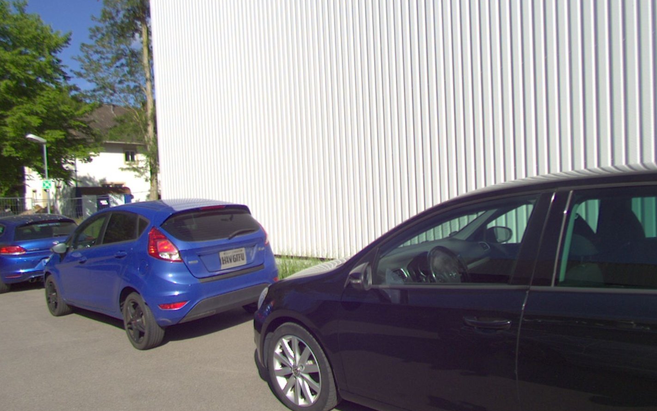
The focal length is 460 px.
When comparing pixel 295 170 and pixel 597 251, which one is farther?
pixel 295 170

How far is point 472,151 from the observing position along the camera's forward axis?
6.97 metres

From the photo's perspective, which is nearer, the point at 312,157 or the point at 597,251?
the point at 597,251

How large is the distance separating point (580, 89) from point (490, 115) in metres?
1.18

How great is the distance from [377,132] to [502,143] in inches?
87.7

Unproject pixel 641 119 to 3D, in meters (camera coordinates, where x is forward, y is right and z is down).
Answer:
(5.54, 3.69, -0.99)

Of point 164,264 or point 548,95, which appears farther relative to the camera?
point 548,95

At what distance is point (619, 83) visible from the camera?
569 centimetres

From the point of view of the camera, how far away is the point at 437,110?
24.0 ft

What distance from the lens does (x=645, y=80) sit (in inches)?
218

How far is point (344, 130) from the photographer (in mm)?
8657

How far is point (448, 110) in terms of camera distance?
722cm

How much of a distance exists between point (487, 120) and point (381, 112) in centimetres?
190

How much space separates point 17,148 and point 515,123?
2770cm

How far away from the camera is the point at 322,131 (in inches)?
356

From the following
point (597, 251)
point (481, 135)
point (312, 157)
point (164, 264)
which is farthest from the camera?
point (312, 157)

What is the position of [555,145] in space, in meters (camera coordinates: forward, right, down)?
(6.16, 2.99, -0.77)

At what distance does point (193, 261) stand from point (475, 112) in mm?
4681

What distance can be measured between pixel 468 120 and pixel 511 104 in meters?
0.64

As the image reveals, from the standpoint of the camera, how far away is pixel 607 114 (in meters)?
5.74

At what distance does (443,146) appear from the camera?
727 centimetres

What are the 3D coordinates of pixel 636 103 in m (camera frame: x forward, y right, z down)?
(5.56, 3.64, -1.17)

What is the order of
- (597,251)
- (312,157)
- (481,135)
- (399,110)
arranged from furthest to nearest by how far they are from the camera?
(312,157) > (399,110) > (481,135) > (597,251)
